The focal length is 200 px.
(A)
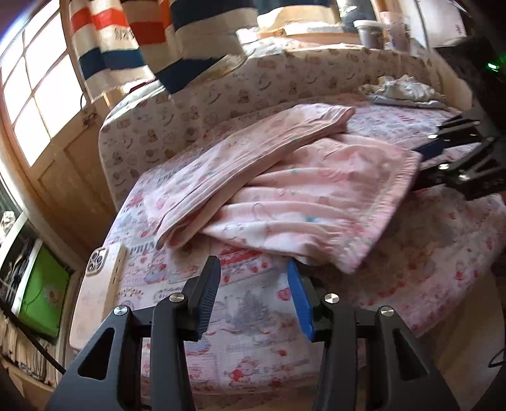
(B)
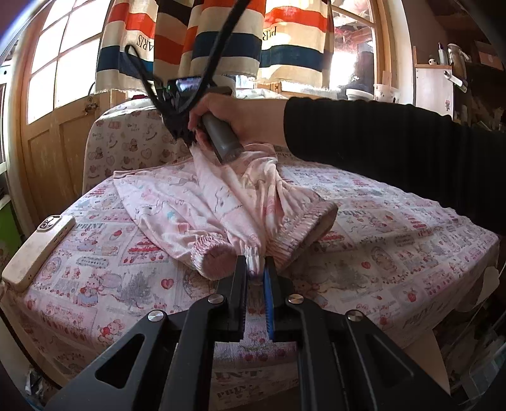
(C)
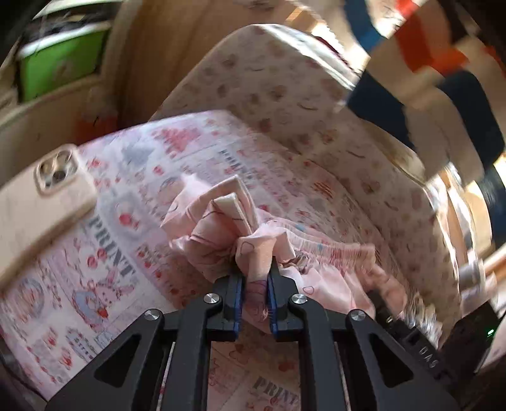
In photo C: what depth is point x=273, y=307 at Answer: Approximately 7.7 centimetres.
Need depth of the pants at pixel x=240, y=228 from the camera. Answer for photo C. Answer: Maybe 11.0 centimetres.
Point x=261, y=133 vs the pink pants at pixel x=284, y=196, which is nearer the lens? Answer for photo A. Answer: The nearer one is the pink pants at pixel x=284, y=196.
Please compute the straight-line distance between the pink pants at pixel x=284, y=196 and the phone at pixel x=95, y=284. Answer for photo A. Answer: Roughly 22.8 centimetres.
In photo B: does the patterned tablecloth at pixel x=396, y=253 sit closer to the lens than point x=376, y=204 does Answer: Yes.
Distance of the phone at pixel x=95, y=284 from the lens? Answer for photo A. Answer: 16.0 centimetres from the camera.
